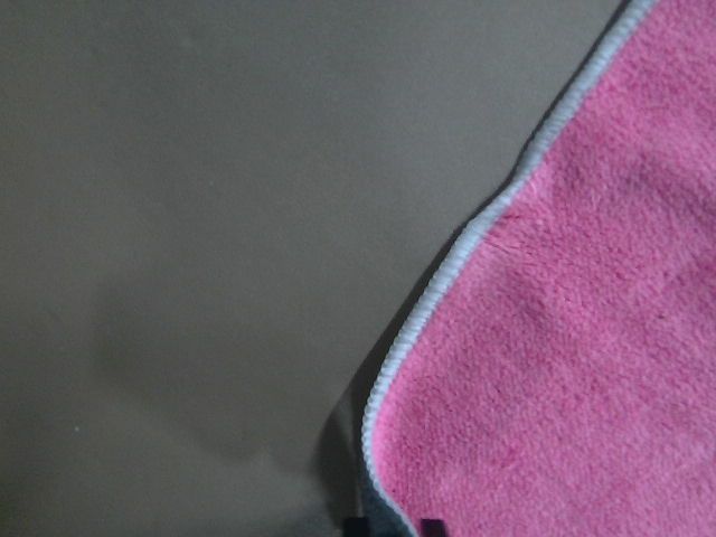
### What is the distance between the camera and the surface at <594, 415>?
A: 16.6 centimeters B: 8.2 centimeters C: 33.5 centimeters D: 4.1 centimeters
A

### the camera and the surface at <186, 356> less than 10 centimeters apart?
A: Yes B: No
B

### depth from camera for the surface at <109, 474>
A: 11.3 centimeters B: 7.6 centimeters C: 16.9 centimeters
C

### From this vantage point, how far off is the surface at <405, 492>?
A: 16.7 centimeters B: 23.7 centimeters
A

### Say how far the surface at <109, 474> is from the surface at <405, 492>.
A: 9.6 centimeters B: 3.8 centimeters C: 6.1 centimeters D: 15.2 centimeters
A

